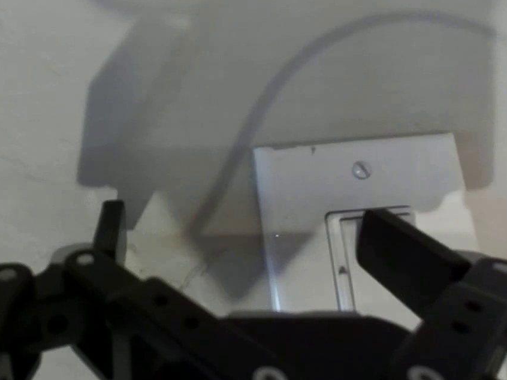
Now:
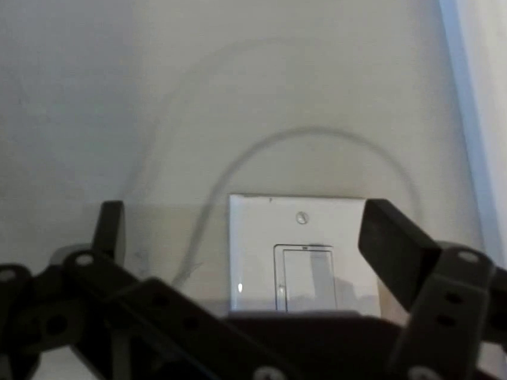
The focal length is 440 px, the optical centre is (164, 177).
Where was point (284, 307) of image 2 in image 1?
[349, 296]
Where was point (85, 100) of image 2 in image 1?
[38, 37]
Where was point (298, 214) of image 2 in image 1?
[355, 165]
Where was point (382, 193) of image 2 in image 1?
[474, 122]
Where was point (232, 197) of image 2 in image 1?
[257, 152]
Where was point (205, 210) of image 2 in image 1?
[221, 172]
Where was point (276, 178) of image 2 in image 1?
[318, 116]
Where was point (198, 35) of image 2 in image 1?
out of view
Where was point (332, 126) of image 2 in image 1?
[391, 34]
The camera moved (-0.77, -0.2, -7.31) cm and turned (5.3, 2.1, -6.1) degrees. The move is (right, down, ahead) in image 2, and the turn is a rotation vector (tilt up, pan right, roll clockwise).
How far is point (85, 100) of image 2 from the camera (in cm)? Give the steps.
Match in image 1: (38, 37)
Lens distortion: small
With the camera's turn undone = (38, 37) rotated by (-5.3, -2.1, 6.1) degrees = (37, 66)
Shift in x = 37 − 85 = -48 px
Pixels from centre = 37 − 164 = -127 px
Depth = (focal length × move right − pixels from centre × move ahead) ÷ shift = (440 × (-0.77) − (-127) × (-7.31)) ÷ (-48) = (-338.8 − 928.37) ÷ (-48) = -1267.17 ÷ (-48) = 26.4 cm
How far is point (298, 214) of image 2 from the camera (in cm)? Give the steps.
Match in image 1: (355, 165)
Lens distortion: small
With the camera's turn undone = (355, 165) rotated by (-5.3, -2.1, 6.1) degrees = (335, 225)
Shift in x = 335 − 298 = 37 px
Pixels from centre = 335 − 164 = 171 px
Depth = (focal length × move right − pixels from centre × move ahead) ÷ shift = (440 × (-0.77) − 171 × (-7.31)) ÷ 37 = (-338.8 − (-1250.01)) ÷ 37 = 911.21 ÷ 37 = 24.6 cm
